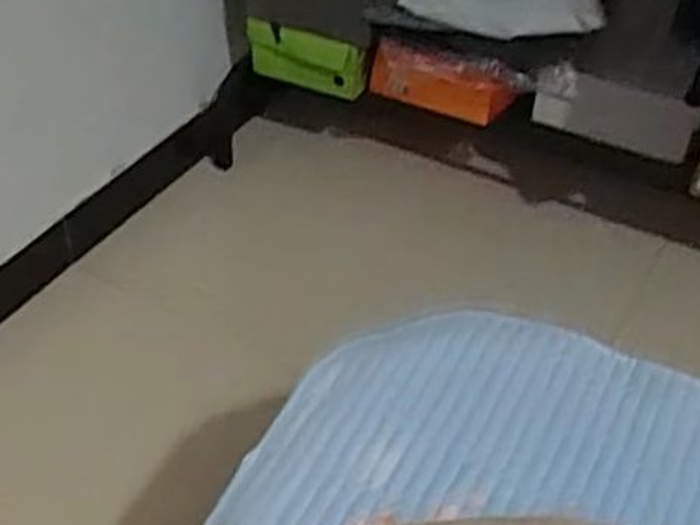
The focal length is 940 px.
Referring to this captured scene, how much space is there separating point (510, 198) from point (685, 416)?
0.815 meters

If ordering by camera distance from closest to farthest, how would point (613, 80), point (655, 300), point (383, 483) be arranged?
point (383, 483), point (613, 80), point (655, 300)

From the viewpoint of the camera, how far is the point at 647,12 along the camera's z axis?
1169 millimetres

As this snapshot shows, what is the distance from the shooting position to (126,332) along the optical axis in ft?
4.265

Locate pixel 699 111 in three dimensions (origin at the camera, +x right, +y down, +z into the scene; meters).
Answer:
(0.439, -0.191, 1.206)

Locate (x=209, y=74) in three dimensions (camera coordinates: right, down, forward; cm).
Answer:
(-22.2, -29.6, 147.3)

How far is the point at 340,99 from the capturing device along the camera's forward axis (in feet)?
4.723

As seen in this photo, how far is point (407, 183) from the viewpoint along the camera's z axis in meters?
1.599

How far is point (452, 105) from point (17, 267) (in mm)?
669

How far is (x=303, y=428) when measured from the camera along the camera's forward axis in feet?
2.337

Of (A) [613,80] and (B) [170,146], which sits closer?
(A) [613,80]

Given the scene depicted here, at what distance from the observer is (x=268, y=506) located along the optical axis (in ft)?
2.195

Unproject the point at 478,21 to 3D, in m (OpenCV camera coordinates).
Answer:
(0.167, -0.312, 1.227)

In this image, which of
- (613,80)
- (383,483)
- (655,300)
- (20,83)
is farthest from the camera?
(655,300)

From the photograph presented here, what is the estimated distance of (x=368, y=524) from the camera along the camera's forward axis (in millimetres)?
658

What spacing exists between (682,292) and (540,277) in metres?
0.223

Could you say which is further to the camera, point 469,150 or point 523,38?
point 469,150

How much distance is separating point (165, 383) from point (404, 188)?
544 millimetres

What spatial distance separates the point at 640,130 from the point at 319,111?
500mm

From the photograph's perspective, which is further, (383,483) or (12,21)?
(12,21)

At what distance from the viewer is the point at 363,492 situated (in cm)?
67.3

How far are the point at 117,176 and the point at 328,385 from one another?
76.4 cm

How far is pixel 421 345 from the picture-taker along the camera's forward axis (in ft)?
2.531
